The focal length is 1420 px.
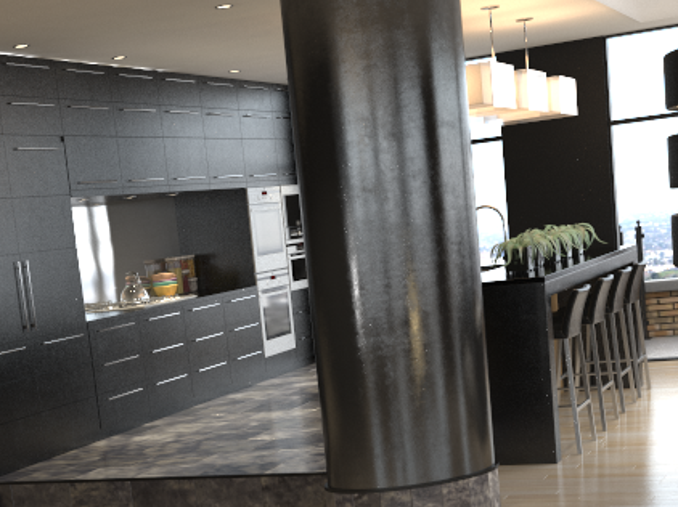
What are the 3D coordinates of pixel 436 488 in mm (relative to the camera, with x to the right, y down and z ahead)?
(474, 1126, 6833)

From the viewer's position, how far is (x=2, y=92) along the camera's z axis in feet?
28.9

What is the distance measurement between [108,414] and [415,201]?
362 cm

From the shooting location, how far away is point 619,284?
9.87m

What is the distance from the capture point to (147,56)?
9.98 meters

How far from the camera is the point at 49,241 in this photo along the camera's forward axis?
912cm

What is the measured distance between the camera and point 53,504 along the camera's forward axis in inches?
314

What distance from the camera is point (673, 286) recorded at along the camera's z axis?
12.5 m

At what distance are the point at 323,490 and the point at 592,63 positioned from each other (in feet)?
20.4

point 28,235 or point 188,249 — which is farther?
point 188,249

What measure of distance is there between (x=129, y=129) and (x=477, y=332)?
162 inches

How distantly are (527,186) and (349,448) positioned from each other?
6329mm

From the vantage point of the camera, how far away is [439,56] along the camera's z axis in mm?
6909

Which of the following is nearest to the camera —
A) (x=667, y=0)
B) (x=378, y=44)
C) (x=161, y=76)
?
(x=378, y=44)

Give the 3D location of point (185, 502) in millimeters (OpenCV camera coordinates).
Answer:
(-836, 1358, 7688)

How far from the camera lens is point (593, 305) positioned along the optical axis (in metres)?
9.21

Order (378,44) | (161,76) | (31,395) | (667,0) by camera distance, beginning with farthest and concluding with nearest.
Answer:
(667,0), (161,76), (31,395), (378,44)

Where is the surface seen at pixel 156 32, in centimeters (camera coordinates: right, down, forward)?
(-111, -132, 890)

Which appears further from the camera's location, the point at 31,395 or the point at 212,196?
the point at 212,196

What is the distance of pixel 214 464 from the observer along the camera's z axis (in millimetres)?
8007

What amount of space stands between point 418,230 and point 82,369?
336 cm

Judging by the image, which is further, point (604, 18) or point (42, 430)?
point (604, 18)

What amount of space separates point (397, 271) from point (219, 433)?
112 inches
